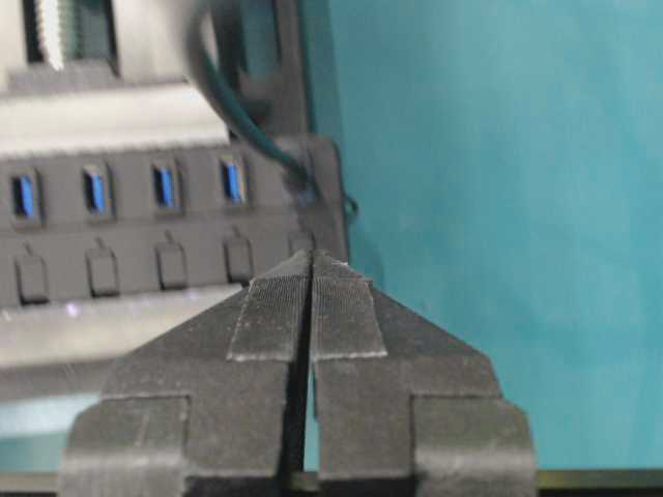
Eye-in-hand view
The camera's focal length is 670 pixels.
**What is the depth value of the spot at pixel (337, 213)? Round it.**
0.22 m.

**How far back from the lens is the spot at pixel (41, 40)? Round it.**
0.23 m.

**Please verify whether the lens is less than 0.12 m from the spot at pixel (278, 84). True or false?**
False.

**Camera-to-spot at pixel (207, 178) range? Round it.**
0.21 m.

**need distance the spot at pixel (337, 213) to the spot at pixel (91, 307)
Round it.**
0.08 m.

**What's the depth to the spot at pixel (32, 291)? Round it.**
0.21 m.

**distance camera the spot at pixel (91, 307)
Round it.**
0.21 m.

**Give an estimate of the distance between the spot at pixel (278, 84) and the spot at pixel (32, 291). Round it.**
0.12 m.

